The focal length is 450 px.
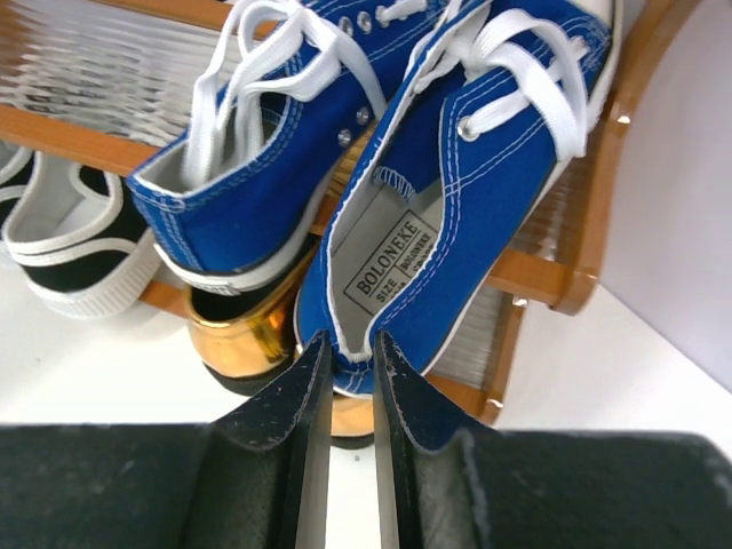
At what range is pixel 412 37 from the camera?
0.21 metres

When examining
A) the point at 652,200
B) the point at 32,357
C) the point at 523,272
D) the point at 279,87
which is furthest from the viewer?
the point at 32,357

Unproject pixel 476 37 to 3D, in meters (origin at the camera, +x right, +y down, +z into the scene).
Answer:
(0.043, -0.095, 0.174)

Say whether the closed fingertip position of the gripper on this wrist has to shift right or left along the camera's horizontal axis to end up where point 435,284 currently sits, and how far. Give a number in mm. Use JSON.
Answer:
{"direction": "right", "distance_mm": 28}

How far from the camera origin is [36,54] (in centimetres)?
36.9

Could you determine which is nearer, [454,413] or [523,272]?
[454,413]

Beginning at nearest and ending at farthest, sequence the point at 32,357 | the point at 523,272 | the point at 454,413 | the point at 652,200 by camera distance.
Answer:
the point at 454,413 → the point at 523,272 → the point at 652,200 → the point at 32,357

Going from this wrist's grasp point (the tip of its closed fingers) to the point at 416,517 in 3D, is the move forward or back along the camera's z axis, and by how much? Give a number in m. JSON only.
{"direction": "back", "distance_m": 0.093}

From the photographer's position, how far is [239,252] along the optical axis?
0.593 ft

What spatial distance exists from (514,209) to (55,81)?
14.75 inches

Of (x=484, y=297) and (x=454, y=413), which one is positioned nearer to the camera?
(x=454, y=413)

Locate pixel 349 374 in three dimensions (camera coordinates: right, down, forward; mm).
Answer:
(-5, 30, 139)

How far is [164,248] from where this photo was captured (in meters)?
0.18

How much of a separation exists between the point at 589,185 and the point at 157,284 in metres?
0.32

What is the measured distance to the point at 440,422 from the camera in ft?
0.24

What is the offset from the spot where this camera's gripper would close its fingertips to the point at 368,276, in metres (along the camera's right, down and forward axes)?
(0.005, -0.021, 0.031)

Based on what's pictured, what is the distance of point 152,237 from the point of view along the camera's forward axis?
343 mm

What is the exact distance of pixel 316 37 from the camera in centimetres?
16.5

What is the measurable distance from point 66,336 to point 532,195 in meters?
0.38

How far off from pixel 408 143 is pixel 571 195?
0.11 meters

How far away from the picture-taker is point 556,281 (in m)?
0.21

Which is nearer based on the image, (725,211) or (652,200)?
(725,211)

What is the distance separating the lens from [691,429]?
333 millimetres

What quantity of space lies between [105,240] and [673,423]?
1.428 ft

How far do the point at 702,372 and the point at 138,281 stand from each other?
449mm

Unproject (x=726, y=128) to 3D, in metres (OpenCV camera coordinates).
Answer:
(0.186, -0.077, 0.228)

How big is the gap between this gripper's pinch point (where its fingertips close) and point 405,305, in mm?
20
